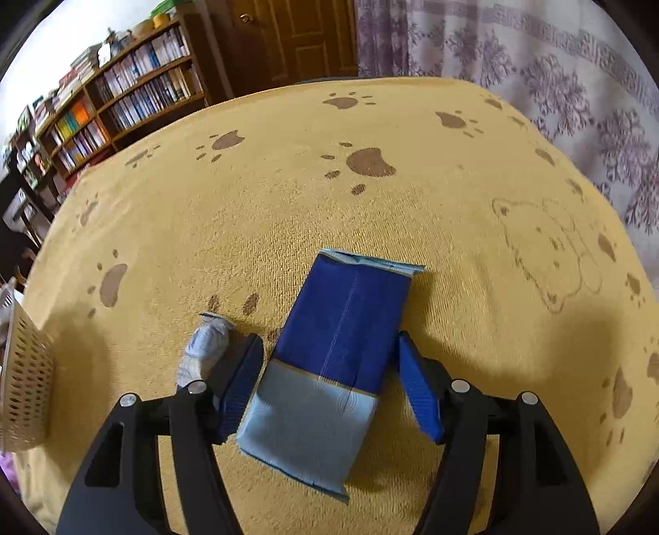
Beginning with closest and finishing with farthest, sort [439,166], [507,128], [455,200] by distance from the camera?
[455,200], [439,166], [507,128]

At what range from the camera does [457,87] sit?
281 mm

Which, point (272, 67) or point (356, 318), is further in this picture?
point (272, 67)

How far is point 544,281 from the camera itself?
0.124m

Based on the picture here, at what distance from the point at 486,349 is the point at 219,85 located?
1669mm

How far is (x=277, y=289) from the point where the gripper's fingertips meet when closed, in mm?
42

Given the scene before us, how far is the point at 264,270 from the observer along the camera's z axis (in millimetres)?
151

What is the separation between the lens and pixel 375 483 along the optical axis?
0.282 ft

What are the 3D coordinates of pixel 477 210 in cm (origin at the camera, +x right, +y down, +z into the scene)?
(11.0, -4.5, 15.9)

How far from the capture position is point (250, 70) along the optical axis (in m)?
1.108

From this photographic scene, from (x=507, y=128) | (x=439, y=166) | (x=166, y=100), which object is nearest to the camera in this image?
(x=439, y=166)

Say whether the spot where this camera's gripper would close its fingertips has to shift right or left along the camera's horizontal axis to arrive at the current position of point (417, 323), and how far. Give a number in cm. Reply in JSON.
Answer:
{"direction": "right", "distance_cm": 4.6}

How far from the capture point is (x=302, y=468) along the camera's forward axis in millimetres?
81

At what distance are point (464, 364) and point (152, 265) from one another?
22.1cm

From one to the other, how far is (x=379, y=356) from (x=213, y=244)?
134 millimetres

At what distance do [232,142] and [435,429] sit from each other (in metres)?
0.295

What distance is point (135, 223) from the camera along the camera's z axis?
194 mm

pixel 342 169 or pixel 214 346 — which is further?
pixel 342 169

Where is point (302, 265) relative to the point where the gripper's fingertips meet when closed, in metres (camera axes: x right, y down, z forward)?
(-0.016, -0.040, 0.021)

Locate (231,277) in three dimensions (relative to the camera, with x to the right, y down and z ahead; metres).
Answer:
(-0.060, 0.004, 0.151)

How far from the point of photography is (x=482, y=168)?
18.2 centimetres

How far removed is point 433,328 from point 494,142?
0.229 meters

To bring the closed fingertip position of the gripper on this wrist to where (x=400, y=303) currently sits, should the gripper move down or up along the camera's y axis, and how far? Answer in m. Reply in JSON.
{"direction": "up", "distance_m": 0.021}

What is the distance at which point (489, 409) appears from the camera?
0.063 m

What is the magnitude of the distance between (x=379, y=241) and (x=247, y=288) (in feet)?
0.278

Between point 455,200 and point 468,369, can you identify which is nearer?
point 468,369

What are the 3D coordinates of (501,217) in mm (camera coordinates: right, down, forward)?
(129, -40, 154)
